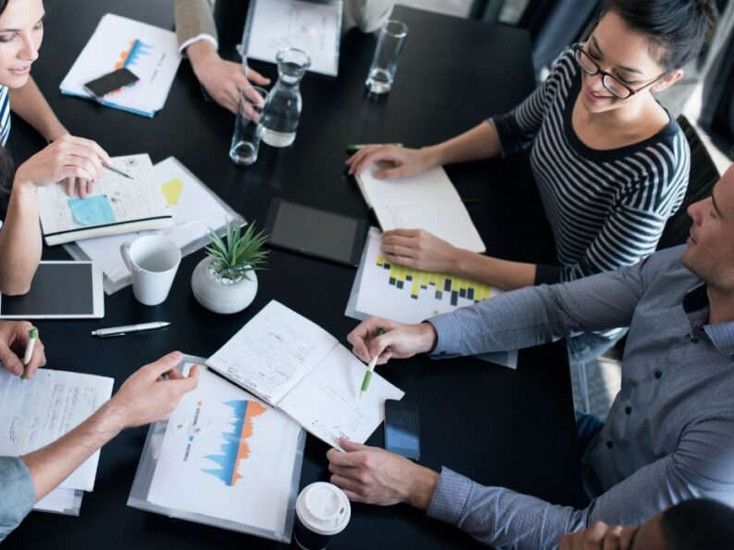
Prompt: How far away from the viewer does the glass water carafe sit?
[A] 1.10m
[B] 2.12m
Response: B

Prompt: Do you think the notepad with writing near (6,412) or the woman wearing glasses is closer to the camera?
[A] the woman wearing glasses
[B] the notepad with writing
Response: B

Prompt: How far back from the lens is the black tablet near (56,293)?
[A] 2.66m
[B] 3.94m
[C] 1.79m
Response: C

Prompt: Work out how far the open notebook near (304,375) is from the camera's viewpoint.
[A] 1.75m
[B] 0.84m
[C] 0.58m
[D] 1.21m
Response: A

